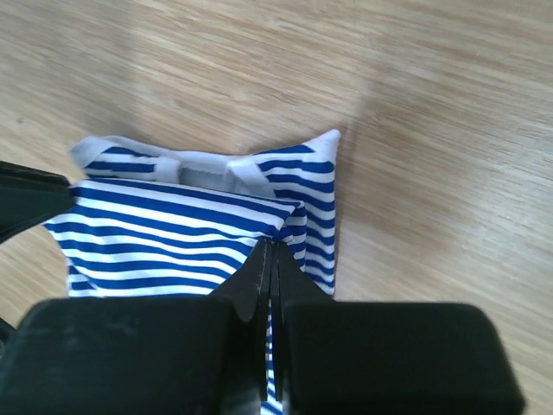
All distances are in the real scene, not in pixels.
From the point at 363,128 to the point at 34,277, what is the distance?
339mm

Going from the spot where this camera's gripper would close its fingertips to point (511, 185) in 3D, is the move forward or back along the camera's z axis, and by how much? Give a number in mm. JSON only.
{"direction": "back", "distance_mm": 19}

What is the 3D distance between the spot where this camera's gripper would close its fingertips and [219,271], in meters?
0.033

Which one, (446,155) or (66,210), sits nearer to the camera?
(446,155)

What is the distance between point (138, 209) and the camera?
16.2 centimetres

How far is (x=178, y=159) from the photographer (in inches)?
7.47

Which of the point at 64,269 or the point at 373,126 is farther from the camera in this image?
the point at 64,269

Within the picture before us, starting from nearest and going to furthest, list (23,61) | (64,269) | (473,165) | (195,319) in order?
1. (195,319)
2. (473,165)
3. (23,61)
4. (64,269)

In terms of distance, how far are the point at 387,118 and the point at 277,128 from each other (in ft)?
0.167

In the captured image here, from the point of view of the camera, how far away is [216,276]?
0.551 ft

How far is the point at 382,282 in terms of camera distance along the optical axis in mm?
169

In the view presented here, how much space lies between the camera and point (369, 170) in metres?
0.152

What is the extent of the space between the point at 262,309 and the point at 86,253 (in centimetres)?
14.3

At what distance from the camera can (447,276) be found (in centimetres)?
15.4

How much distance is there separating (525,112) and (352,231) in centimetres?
8.4

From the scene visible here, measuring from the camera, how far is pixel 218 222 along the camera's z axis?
0.150 metres

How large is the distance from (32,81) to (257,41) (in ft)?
0.566

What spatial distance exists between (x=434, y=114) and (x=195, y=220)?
110 millimetres

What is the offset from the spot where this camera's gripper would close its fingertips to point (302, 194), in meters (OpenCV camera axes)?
(0.014, -0.024, 0.006)

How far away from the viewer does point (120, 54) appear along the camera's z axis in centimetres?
18.7

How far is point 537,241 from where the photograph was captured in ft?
0.439

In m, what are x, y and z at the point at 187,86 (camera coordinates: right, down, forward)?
(-0.047, -0.063, 0.176)

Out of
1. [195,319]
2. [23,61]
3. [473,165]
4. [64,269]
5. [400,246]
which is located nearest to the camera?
[195,319]

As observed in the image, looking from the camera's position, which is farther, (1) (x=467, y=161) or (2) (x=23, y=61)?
(2) (x=23, y=61)

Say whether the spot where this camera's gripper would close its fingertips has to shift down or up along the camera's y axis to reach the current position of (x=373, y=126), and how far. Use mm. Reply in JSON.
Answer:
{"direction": "up", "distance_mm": 52}

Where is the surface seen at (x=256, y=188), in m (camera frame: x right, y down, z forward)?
(-0.010, -0.009, 0.163)

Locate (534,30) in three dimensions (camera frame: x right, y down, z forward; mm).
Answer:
(86, -59, 112)
